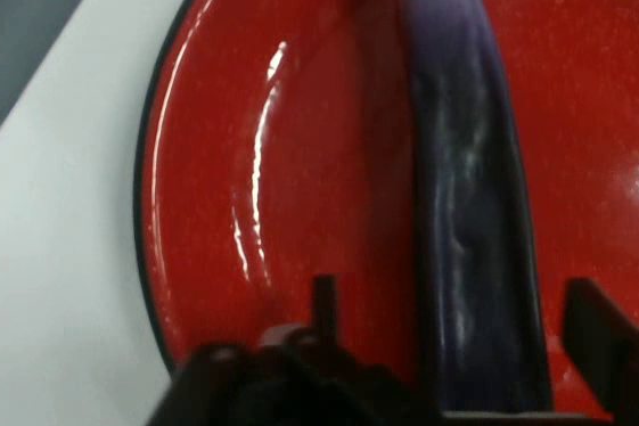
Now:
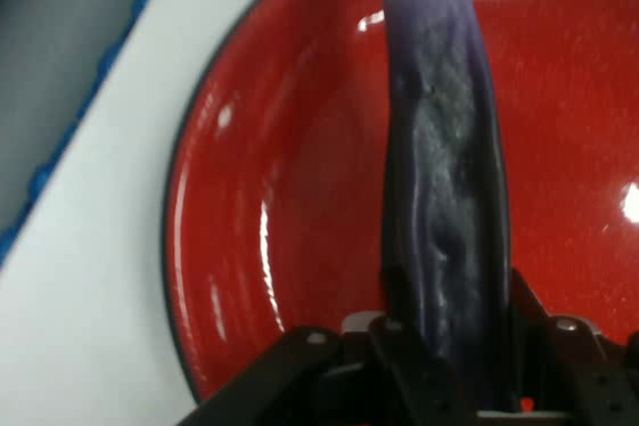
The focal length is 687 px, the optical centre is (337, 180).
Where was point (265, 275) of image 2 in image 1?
[255, 222]
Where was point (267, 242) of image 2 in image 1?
[258, 184]
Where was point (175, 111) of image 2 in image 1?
[159, 26]
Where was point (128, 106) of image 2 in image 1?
[104, 17]
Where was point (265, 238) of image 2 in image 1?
[258, 181]
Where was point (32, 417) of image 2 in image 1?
out of view
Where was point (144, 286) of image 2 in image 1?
[111, 225]
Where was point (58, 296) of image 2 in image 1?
[13, 230]
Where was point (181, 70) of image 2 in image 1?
out of view
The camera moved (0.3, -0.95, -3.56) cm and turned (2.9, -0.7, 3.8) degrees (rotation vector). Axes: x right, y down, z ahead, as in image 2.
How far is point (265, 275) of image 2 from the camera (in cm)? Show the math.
Same point in image 1: (255, 222)
Lens distortion: small
Without the rotation = (255, 222) rotated by (-2.9, 0.7, -3.8) degrees = (267, 262)
Parallax in y = 262 - 275 = -13 px
Pixels from centre = 262 - 180 = 82 px
Depth = (focal length * move down - pixels from centre * move ahead) / parallax = (687 * (-0.95) - 82 * (-3.56)) / (-13) = (-652.65 - (-291.92)) / (-13) = -360.73 / (-13) = 27.7 cm
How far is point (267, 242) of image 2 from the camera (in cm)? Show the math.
Same point in image 1: (258, 184)
Lens distortion: small
Without the rotation = (258, 184) rotated by (-2.9, 0.7, -3.8) degrees = (268, 224)
Parallax in y = 224 - 242 = -18 px
Pixels from centre = 224 - 180 = 44 px
Depth = (focal length * move down - pixels from centre * move ahead) / parallax = (687 * (-0.95) - 44 * (-3.56)) / (-18) = (-652.65 - (-156.64)) / (-18) = -496.01 / (-18) = 27.6 cm
